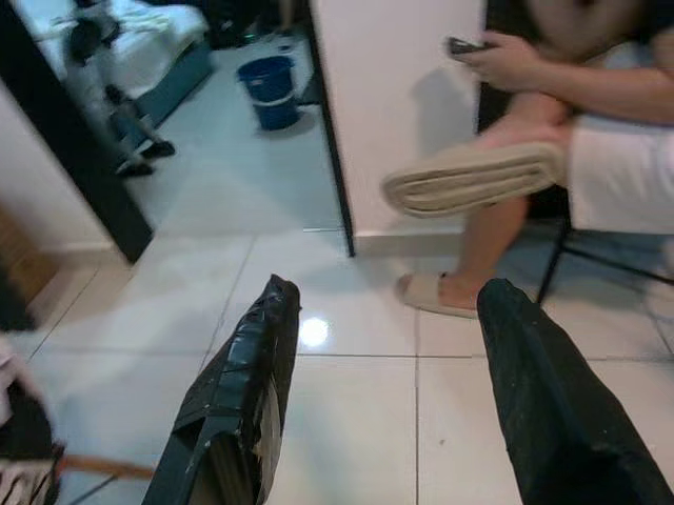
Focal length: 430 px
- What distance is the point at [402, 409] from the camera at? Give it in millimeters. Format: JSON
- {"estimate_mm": 892}
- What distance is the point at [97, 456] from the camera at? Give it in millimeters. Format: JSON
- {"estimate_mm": 865}
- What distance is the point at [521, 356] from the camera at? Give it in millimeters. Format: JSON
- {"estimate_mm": 77}
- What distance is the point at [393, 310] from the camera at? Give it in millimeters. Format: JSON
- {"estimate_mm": 1072}
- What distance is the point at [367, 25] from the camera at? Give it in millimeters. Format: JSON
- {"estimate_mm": 828}
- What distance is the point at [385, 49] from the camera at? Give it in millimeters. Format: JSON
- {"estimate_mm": 852}
